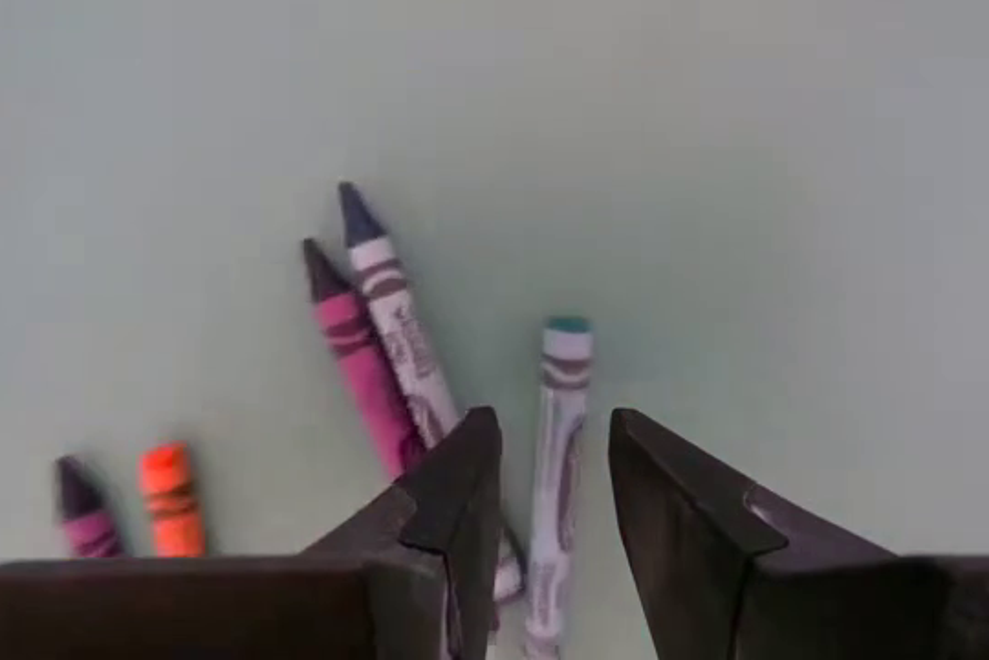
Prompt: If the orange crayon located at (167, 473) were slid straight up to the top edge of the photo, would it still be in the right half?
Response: No.

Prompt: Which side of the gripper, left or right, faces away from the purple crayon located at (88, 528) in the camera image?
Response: Right.

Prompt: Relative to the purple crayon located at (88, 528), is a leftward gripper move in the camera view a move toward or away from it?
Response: Toward.

